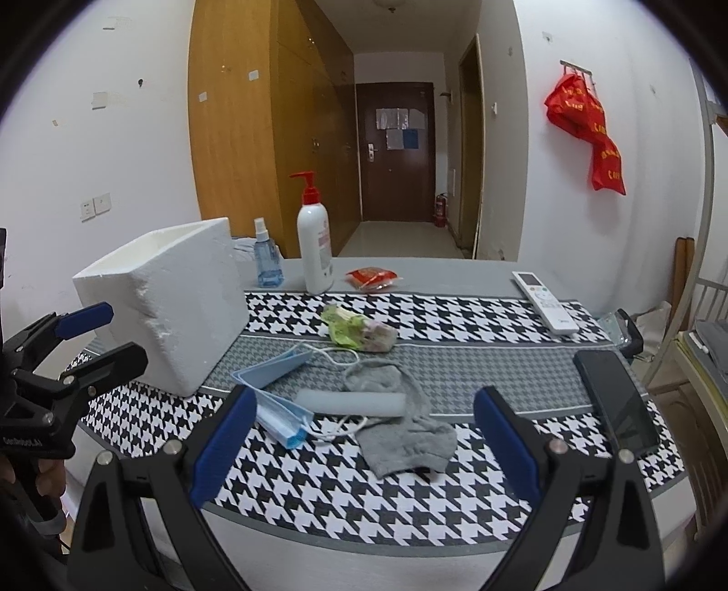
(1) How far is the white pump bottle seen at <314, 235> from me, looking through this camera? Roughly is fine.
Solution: About 409 mm from the camera.
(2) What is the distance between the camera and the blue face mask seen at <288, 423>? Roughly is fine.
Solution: It's roughly 220 mm from the lens.
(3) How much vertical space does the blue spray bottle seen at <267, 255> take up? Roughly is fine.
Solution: I'd say 117 mm.
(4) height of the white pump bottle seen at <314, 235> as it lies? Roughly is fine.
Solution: It's 155 mm tall.
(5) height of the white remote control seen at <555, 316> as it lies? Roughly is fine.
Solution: It stands 21 mm high.
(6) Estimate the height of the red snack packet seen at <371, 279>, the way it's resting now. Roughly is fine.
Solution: It's 29 mm tall.
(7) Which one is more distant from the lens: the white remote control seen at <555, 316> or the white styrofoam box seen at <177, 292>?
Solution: The white remote control is deeper.
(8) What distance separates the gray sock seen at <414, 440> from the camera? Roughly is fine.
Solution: About 204 mm from the camera.
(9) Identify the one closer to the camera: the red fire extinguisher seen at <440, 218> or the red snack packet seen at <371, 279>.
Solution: The red snack packet is in front.
